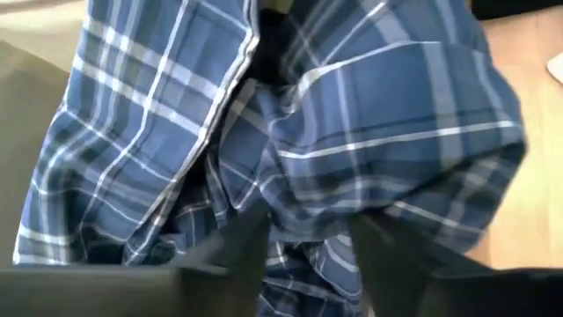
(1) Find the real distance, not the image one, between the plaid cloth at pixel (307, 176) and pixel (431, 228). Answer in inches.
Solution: Somewhere around 1.8 in.
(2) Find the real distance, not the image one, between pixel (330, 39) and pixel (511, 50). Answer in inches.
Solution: Somewhere around 10.5 in.
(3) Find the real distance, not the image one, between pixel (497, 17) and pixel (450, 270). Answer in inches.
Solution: Somewhere around 12.9 in.
